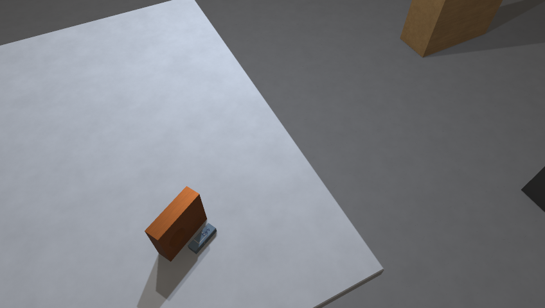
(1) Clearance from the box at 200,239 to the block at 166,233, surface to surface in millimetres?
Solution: around 11 mm
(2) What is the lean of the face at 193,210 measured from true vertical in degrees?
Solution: around 0 deg
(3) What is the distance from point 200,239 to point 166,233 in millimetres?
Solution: around 88 mm
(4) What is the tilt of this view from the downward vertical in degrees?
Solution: around 37 deg
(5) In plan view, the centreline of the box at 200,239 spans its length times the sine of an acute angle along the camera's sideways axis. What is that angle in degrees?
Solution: around 36 deg
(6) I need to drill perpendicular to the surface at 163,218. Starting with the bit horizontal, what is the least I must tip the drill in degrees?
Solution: around 90 deg
